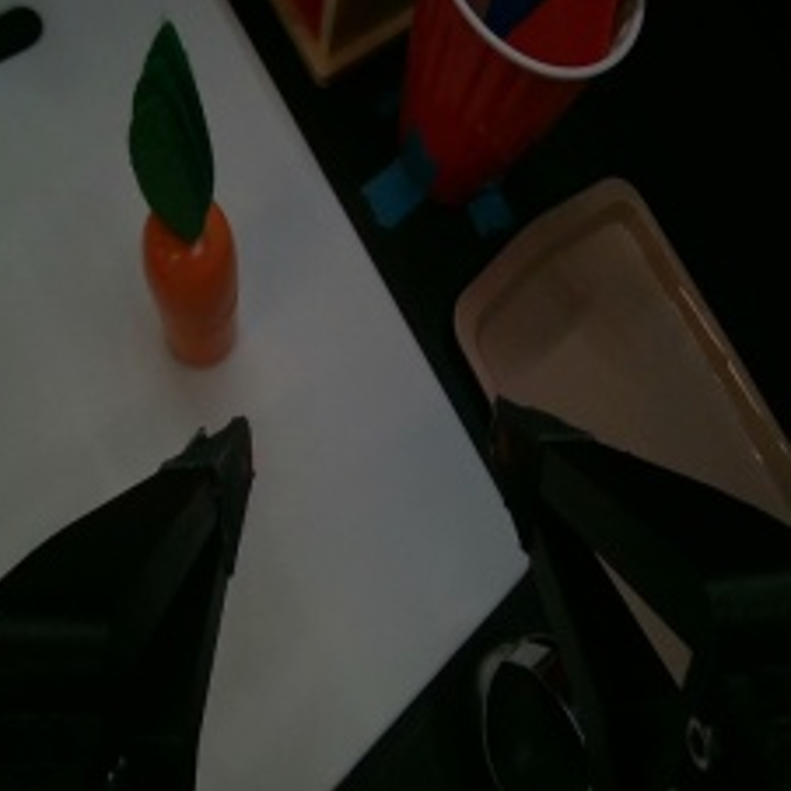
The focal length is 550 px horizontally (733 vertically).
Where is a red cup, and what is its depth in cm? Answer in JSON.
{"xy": [474, 103], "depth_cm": 25.5}
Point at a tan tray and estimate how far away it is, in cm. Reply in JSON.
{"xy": [589, 316], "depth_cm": 33.2}
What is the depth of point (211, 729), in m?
0.240
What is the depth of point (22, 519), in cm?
24.7
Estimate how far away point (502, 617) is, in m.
0.277
